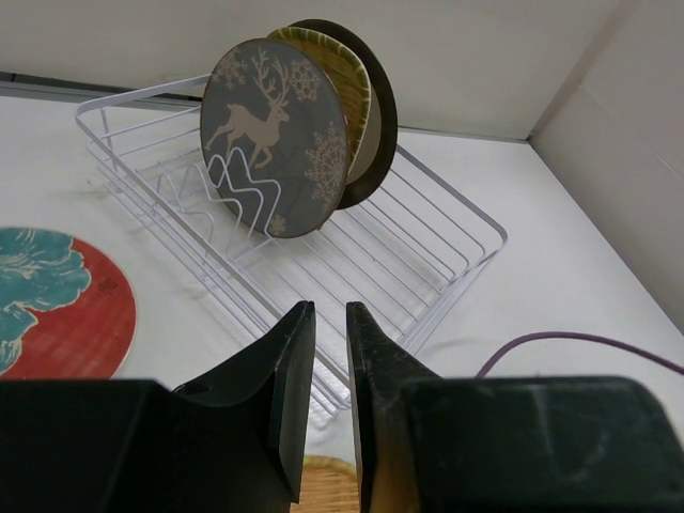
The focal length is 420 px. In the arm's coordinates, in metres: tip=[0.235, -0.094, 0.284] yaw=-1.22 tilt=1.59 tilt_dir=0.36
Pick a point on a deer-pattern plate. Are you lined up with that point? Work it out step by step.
Deer-pattern plate: pixel (276, 133)
Going straight down, the gripper lands at: (233, 485)
Gap right in the image: about -0.024 m, ignoring height (the point only appears right of the landing spot because of the viewpoint)
Gap up in the image: about 0.316 m
Image right, in the arm's axes = (cos(yaw), sin(yaw)) = (cos(-1.22), sin(-1.22)) = (0.344, -0.939)
Image up, in the arm's axes = (-sin(yaw), cos(yaw)) = (0.939, 0.344)
Move = gap right * image right + gap up * image up = -0.024 * (0.344, -0.939) + 0.316 * (0.939, 0.344) = (0.288, 0.131) m
Goal = tip + move = (0.235, -0.094) + (0.288, 0.131) = (0.523, 0.037) m
Length of the move = sqrt(0.288^2 + 0.131^2) = 0.316 m
Lined up (within 0.02 m)? 0.316 >= 0.02, so no
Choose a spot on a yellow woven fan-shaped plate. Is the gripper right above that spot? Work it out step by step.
Yellow woven fan-shaped plate: pixel (344, 75)
Going straight down, the gripper lands at: (233, 485)
Gap right in the image: about 0.031 m
Gap up in the image: about 0.343 m
Image right, in the arm's axes = (cos(yaw), sin(yaw)) = (cos(-1.22), sin(-1.22)) = (0.344, -0.939)
Image up, in the arm's axes = (-sin(yaw), cos(yaw)) = (0.939, 0.344)
Move = gap right * image right + gap up * image up = 0.031 * (0.344, -0.939) + 0.343 * (0.939, 0.344) = (0.333, 0.089) m
Goal = tip + move = (0.235, -0.094) + (0.333, 0.089) = (0.568, -0.005) m
Length of the move = sqrt(0.333^2 + 0.089^2) = 0.345 m
Lined up (within 0.02 m)? 0.345 >= 0.02, so no
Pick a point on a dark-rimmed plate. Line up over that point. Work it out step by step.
Dark-rimmed plate: pixel (386, 119)
Going straight down, the gripper lands at: (233, 485)
Gap right in the image: about 0.088 m
Gap up in the image: about 0.332 m
Image right, in the arm's axes = (cos(yaw), sin(yaw)) = (cos(-1.22), sin(-1.22)) = (0.344, -0.939)
Image up, in the arm's axes = (-sin(yaw), cos(yaw)) = (0.939, 0.344)
Move = gap right * image right + gap up * image up = 0.088 * (0.344, -0.939) + 0.332 * (0.939, 0.344) = (0.342, 0.032) m
Goal = tip + move = (0.235, -0.094) + (0.342, 0.032) = (0.577, -0.062) m
Length of the move = sqrt(0.342^2 + 0.032^2) = 0.343 m
Lined up before moving (within 0.02 m)? 0.343 >= 0.02, so no
